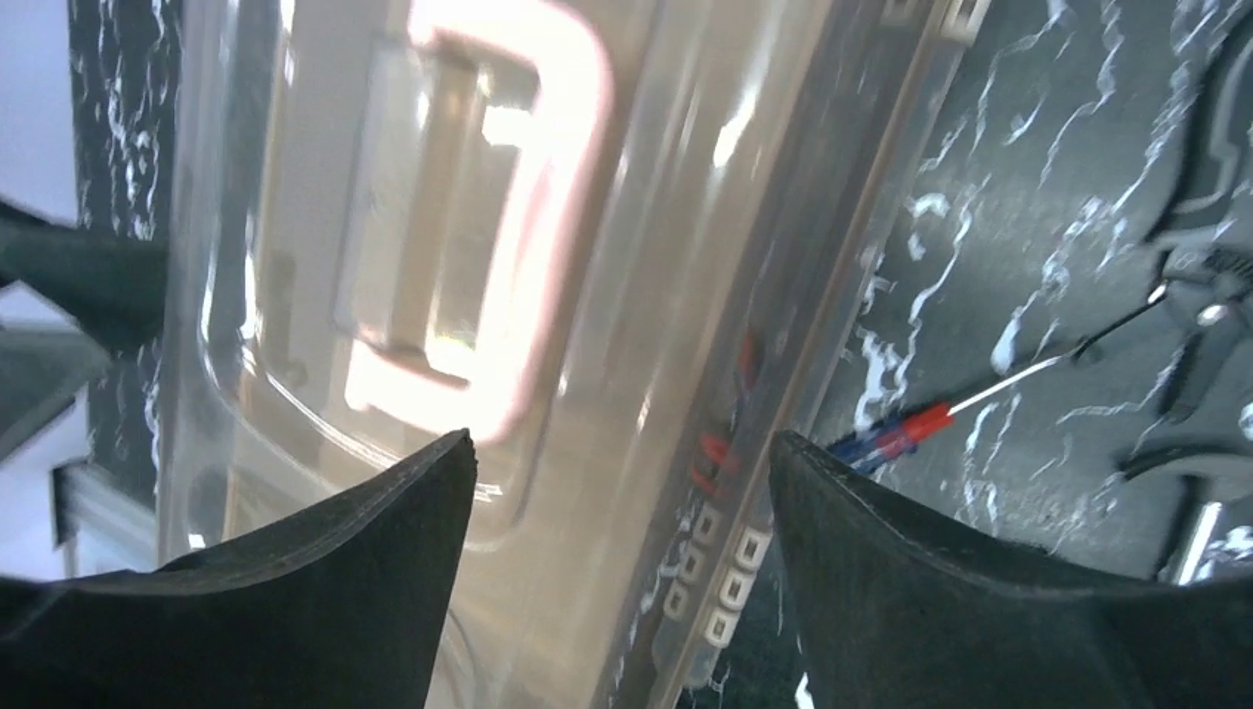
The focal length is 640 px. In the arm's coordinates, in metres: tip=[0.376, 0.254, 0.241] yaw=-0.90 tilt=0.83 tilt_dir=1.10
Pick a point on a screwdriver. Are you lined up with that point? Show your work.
Screwdriver: at (876, 446)
Spot straight below the gripper: (628, 418)
Offset right in the image ≈ 0.053 m
Offset up in the image ≈ -0.051 m
Image right, in the arm's axes = (cos(yaw), sin(yaw)) = (cos(-0.90), sin(-0.90)) = (0.622, -0.783)
Image up, in the arm's axes = (-sin(yaw), cos(yaw)) = (0.783, 0.622)
Move = offset right × image right + offset up × image up = 0.053 × (0.622, -0.783) + (-0.051) × (0.783, 0.622) = (-0.007, -0.073) m
Target = tip + move = (0.376, 0.254) + (-0.007, -0.073) = (0.369, 0.181) m
Distance to move = √((-0.007)² + (-0.073)²) = 0.073 m
Lined up (within 0.02 m)? 0.073 ≥ 0.02, so no
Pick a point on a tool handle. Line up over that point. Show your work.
Tool handle: at (1215, 151)
Spot straight below the gripper: (628, 418)
Offset right in the image ≈ 0.177 m
Offset up in the image ≈ 0.085 m
Image right, in the arm's axes = (cos(yaw), sin(yaw)) = (cos(-0.90), sin(-0.90)) = (0.622, -0.783)
Image up, in the arm's axes = (-sin(yaw), cos(yaw)) = (0.783, 0.622)
Move = offset right × image right + offset up × image up = 0.177 × (0.622, -0.783) + 0.085 × (0.783, 0.622) = (0.177, -0.086) m
Target = tip + move = (0.376, 0.254) + (0.177, -0.086) = (0.553, 0.168) m
Distance to move = √(0.177² + (-0.086)²) = 0.197 m
Lined up already (within 0.02 m)? 0.197 ≥ 0.02, so no
